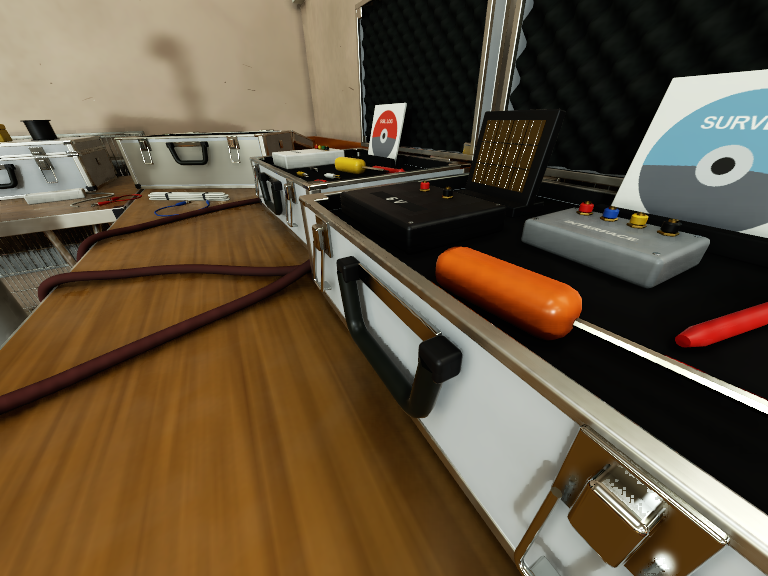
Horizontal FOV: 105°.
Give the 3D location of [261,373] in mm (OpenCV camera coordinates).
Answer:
(-111, 78, 269)

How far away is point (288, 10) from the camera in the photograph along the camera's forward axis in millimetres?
1380

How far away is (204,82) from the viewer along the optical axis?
135.5cm

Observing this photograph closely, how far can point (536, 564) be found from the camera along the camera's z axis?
119 mm

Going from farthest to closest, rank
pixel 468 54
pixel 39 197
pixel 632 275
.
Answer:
pixel 39 197 > pixel 468 54 > pixel 632 275

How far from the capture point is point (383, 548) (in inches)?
6.22

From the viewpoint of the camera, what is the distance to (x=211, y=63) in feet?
4.389

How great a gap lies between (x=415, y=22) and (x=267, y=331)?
66.1 cm

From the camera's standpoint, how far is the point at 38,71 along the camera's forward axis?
1.126m

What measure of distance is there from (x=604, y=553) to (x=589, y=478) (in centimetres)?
2.1

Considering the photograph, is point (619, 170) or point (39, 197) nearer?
point (619, 170)

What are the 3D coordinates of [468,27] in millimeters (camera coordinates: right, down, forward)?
(139, -430, 489)

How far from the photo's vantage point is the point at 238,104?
4.742 feet

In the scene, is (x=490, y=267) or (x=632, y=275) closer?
(x=490, y=267)

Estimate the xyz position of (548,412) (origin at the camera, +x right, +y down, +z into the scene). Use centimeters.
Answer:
(5.9, 4.5, 10.6)

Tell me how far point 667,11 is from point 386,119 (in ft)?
1.597

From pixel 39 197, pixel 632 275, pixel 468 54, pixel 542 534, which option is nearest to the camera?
pixel 542 534

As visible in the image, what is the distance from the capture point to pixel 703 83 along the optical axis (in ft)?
0.786

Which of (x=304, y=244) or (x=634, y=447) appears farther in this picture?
(x=304, y=244)

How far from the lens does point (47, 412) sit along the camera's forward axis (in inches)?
9.40

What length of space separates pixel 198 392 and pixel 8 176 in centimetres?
127.4

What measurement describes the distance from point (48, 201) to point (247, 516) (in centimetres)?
123.2

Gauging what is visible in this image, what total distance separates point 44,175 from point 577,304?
4.784 ft
